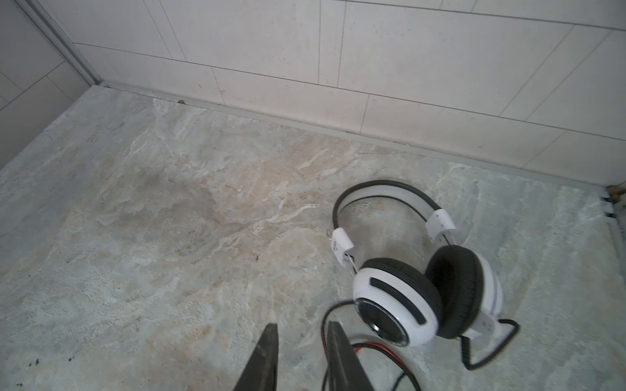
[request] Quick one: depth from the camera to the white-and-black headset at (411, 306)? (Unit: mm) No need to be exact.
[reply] 221
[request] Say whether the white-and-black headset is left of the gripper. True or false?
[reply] False
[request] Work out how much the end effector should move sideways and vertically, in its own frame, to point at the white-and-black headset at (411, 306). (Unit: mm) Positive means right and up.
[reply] (113, -92)
